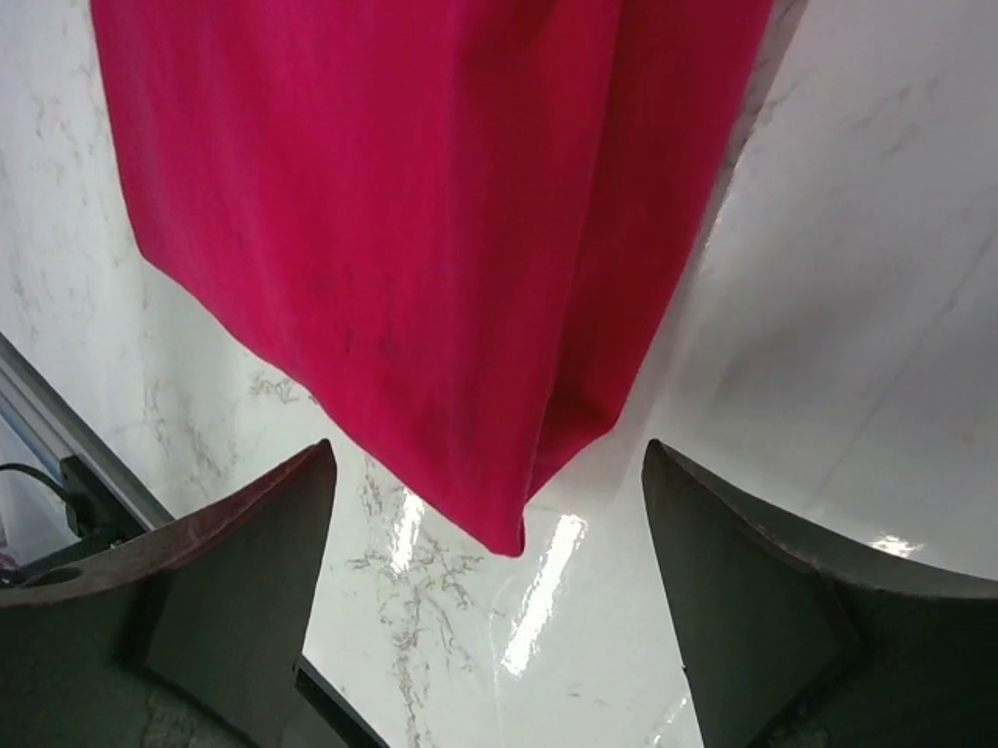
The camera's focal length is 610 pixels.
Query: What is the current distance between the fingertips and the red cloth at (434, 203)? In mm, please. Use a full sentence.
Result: The distance from the fingertips to the red cloth at (434, 203) is 65 mm.
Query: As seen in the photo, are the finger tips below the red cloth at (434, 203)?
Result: Yes.
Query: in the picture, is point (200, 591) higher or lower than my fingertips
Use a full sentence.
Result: In the picture, point (200, 591) appears lower than the fingertips.
